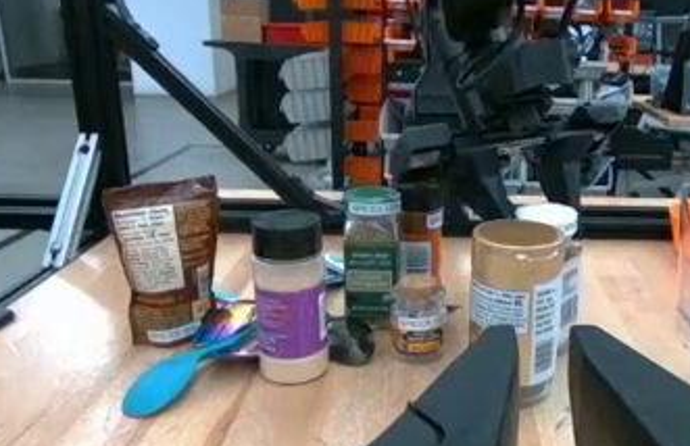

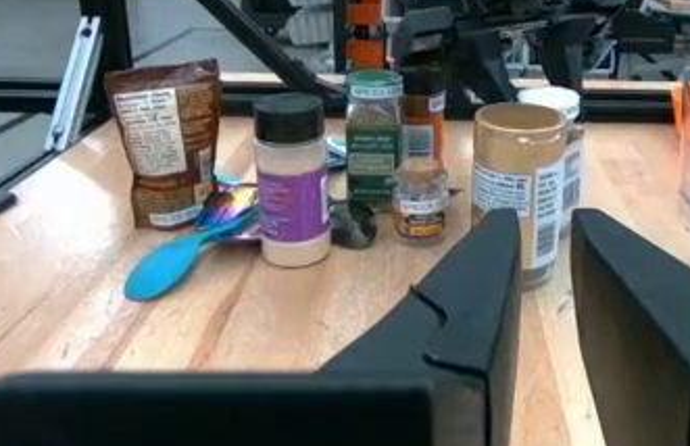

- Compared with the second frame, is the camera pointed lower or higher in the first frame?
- Higher
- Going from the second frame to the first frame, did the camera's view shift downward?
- No
